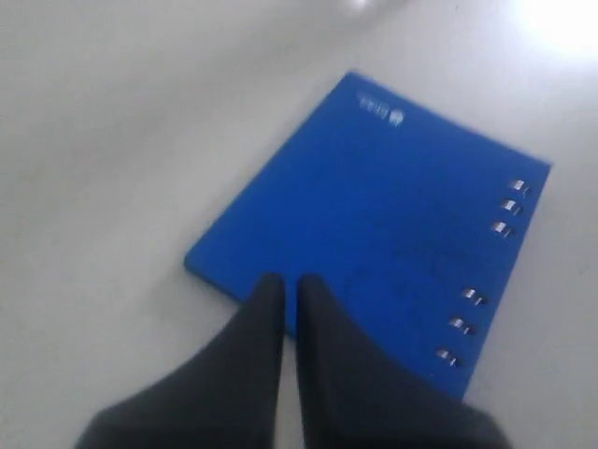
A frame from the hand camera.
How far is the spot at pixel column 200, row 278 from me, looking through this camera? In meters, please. It's 0.250 meters away.
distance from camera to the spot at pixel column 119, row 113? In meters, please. Roughly 0.305 meters from the viewpoint.
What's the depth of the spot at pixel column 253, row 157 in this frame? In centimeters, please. 30.0 centimeters.
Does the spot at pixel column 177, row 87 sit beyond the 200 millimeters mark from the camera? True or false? true
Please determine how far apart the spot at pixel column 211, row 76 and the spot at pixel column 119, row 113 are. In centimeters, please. Looks like 7.0 centimeters.
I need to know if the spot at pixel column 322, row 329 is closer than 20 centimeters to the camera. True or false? true
